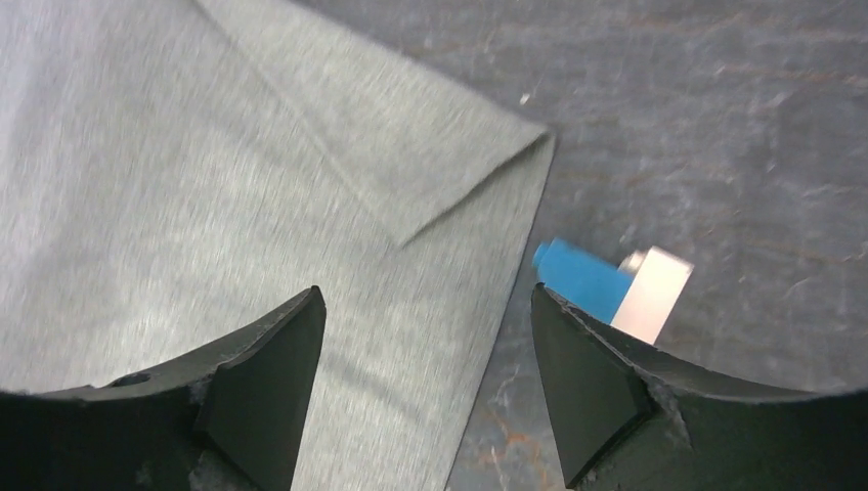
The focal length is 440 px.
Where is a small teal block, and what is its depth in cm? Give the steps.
Location: (576, 275)
Edge pixels: (535, 253), (621, 301)
Size in the image = sqrt((621 - 535)^2 + (301 - 253)^2) = 98 px
Real size ≈ 4.3 cm
Distance from the camera = focal length * real size / size in the image = 440 * 4.3 / 98 = 19.3 cm
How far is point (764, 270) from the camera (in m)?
0.213
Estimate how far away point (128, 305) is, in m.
0.274
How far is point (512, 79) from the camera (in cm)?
25.5
